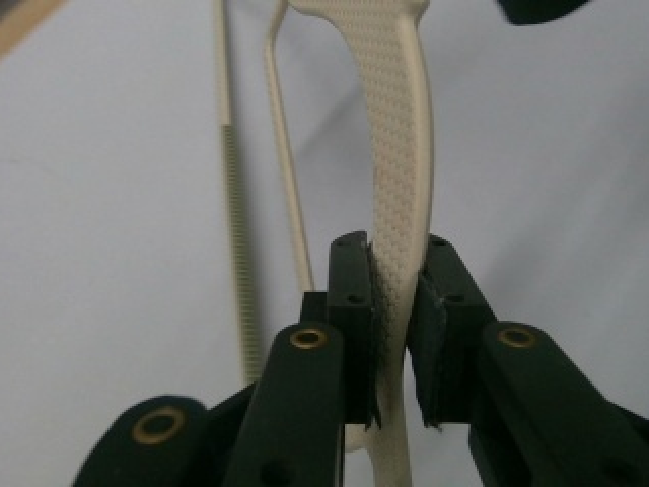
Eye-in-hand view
**Question:** How far does the camera sit from pixel (130, 220), in centimeters? A rough figure will do.
**Answer:** The depth is 22 cm.

**Question:** Using depth, how far is pixel (130, 220) from pixel (459, 398), in centimeters? A rough figure will do.
**Answer:** 20 cm

**Question:** What distance is pixel (459, 398) from the camera at, in centimeters? A rough figure will do.
**Answer:** About 7 cm from the camera.

**Question:** How far away does pixel (428, 354) sit from the point where this was shot, in centimeters? A rough figure will do.
**Answer:** Looks like 8 cm.

**Question:** From the camera, how far is pixel (581, 72), in centimeters? A rough figure will do.
**Answer:** 19 cm from the camera.

**Question:** Checking: how far is pixel (108, 27) from my camera right now, in centimeters? A rough figure will do.
**Answer:** Somewhere near 30 cm.

**Question:** what depth is pixel (157, 248) at
In centimeters, please. A rough figure will do.
**Answer:** Depth: 21 cm.

**Question:** What's the depth of pixel (457, 295) in this frame, in centimeters? A rough figure will do.
**Answer:** Looks like 7 cm.

